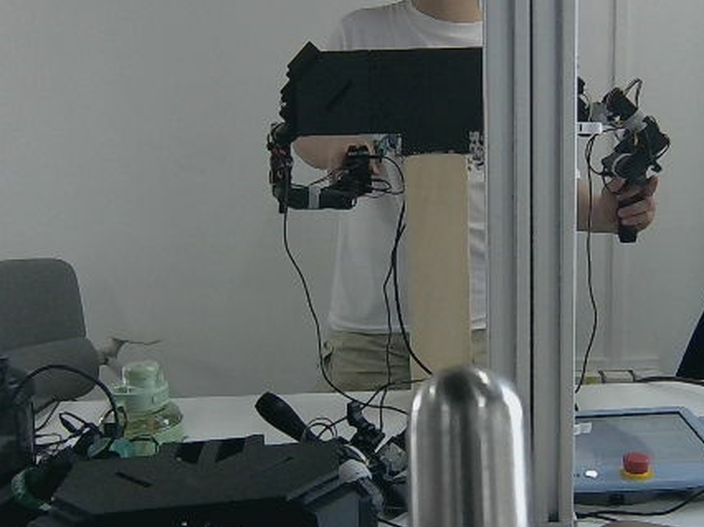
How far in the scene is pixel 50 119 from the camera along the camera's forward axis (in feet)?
7.983

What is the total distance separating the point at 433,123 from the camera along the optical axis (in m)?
1.102

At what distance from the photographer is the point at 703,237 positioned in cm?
232.1

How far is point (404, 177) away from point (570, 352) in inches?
25.84

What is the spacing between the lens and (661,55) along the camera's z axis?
2259mm

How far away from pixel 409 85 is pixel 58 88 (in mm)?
1658

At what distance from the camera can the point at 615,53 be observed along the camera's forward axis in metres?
2.269

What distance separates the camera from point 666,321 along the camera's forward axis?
236.8 centimetres

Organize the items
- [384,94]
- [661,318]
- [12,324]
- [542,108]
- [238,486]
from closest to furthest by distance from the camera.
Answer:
[542,108] → [238,486] → [384,94] → [12,324] → [661,318]

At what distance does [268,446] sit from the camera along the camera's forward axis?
755 mm

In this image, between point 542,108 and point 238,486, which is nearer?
point 542,108

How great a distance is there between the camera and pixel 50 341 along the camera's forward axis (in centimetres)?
223.8

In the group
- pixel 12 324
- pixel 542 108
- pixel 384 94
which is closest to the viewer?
pixel 542 108

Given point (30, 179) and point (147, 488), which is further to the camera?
point (30, 179)

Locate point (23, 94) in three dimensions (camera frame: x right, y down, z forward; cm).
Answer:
(-98.6, -50.9, 243.1)

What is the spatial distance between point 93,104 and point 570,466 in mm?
2175

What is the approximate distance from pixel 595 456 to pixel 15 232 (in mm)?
2102

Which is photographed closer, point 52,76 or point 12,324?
point 12,324

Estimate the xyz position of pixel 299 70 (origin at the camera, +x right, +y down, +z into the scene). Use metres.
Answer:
(-0.073, -0.275, 1.112)

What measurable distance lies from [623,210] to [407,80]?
1.621 ft

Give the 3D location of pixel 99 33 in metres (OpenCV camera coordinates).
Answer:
(-0.748, -0.686, 2.387)

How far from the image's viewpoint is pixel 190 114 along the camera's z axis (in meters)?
2.393

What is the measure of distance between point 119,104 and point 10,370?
1.682 meters
